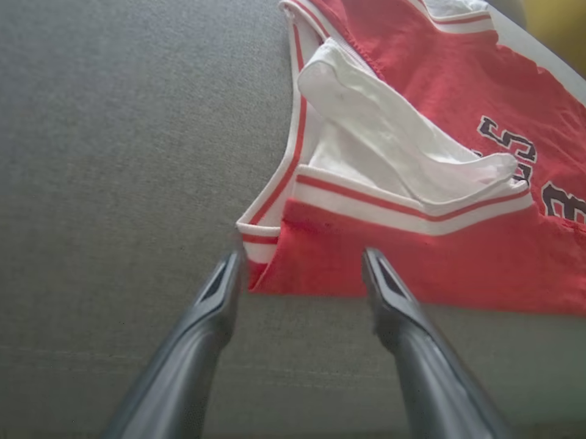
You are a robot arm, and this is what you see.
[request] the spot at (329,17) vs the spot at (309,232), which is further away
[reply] The spot at (329,17) is the more distant one.
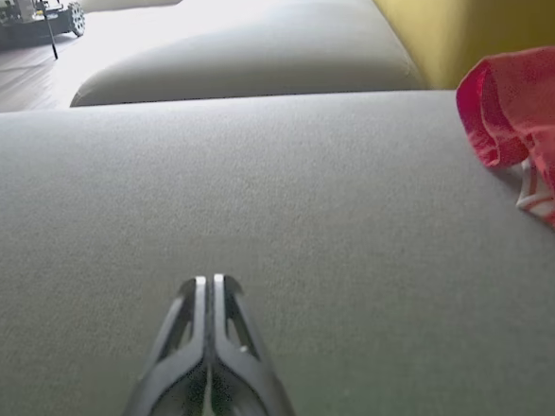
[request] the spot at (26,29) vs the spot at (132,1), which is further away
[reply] The spot at (132,1) is the more distant one.
